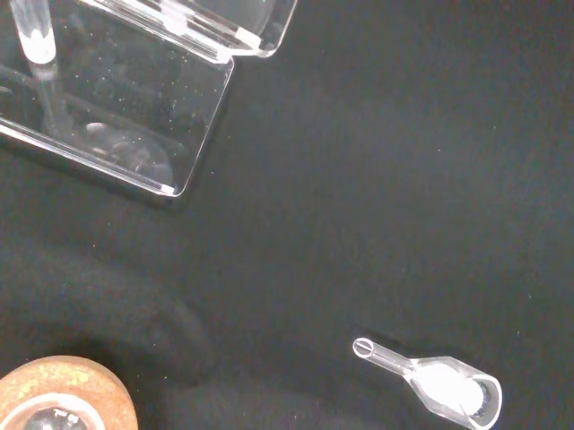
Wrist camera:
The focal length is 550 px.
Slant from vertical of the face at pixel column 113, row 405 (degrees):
69
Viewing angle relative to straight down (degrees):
20
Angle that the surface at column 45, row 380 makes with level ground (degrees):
18
